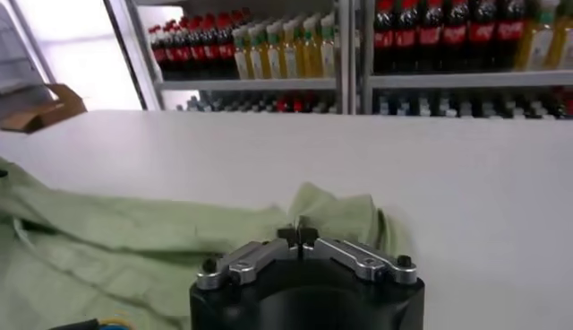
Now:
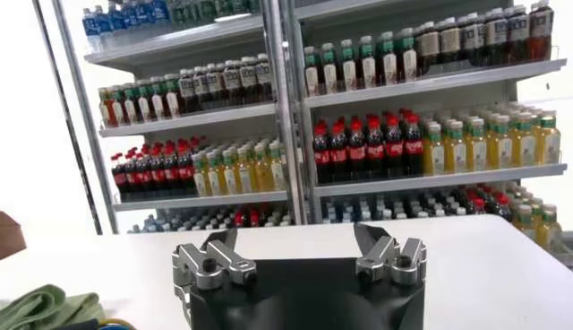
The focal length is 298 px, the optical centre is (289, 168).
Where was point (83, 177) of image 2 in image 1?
[123, 51]
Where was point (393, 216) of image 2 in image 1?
[457, 117]
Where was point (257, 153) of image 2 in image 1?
[306, 31]
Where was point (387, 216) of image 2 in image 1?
[450, 116]
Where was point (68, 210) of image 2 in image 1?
[120, 87]
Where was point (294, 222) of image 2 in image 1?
[340, 114]
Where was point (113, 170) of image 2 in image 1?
[152, 45]
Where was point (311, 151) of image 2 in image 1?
[370, 32]
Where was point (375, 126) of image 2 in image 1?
[461, 0]
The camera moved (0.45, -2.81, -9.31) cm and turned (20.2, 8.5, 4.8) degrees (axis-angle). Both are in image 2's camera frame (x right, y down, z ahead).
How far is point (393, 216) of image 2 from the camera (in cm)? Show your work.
In image 1: (457, 117)
Lens distortion: small
Corrected for the turn = (457, 117) rotated by (-20.2, -8.5, -4.8) degrees = (402, 212)
Parallax in x = 402 - 393 = 9 px, too small to triangulate
Estimated depth ≈ 123.1 cm
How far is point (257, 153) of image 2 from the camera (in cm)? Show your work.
In image 1: (306, 31)
Lens distortion: small
Corrected for the turn = (306, 31) rotated by (-20.2, -8.5, -4.8) degrees = (255, 145)
Parallax in y = 145 - 153 = -8 px, too small to triangulate
Estimated depth ≈ 125.5 cm
